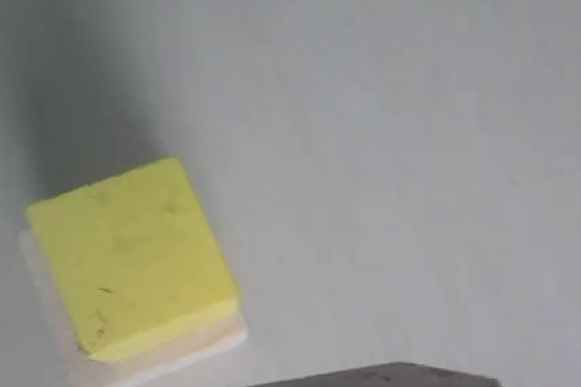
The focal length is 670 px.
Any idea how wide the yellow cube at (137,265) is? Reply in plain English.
The width across the yellow cube at (137,265) works out to 58mm.
